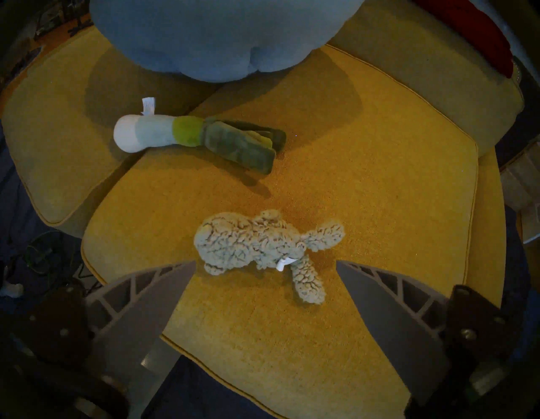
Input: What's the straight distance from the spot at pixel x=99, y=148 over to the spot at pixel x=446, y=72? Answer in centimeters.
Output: 74.9 cm
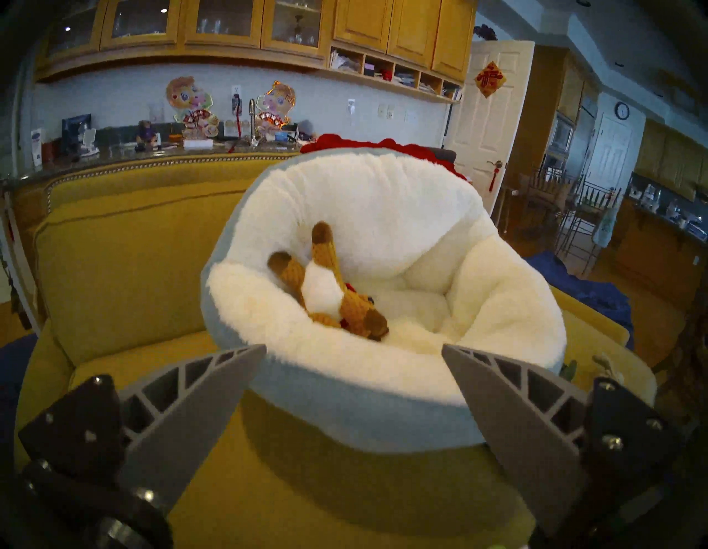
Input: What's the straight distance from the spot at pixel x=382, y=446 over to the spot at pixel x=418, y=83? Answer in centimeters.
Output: 241.7 cm
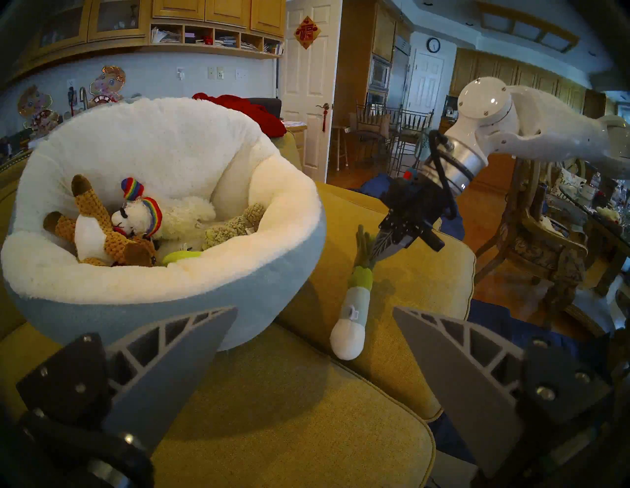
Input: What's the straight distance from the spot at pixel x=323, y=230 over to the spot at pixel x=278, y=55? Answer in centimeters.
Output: 261.0 cm
